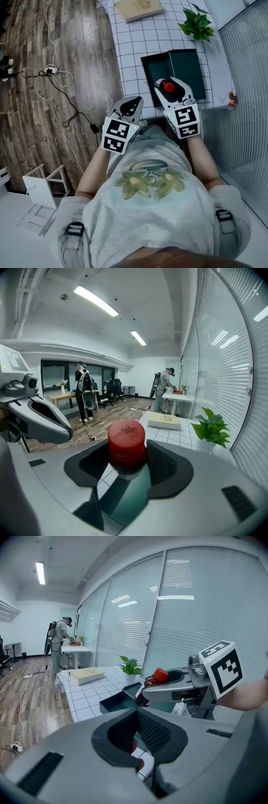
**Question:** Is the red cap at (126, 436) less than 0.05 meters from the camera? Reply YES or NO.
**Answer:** NO

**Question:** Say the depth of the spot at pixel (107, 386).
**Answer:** ~2.86 meters

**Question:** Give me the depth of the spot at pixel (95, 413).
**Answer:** ~2.47 meters

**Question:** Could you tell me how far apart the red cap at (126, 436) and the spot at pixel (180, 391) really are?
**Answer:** ~2.54 meters

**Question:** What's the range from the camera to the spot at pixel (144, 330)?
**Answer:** ~2.85 meters

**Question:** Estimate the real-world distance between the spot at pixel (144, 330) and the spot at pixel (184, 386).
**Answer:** ~3.08 meters

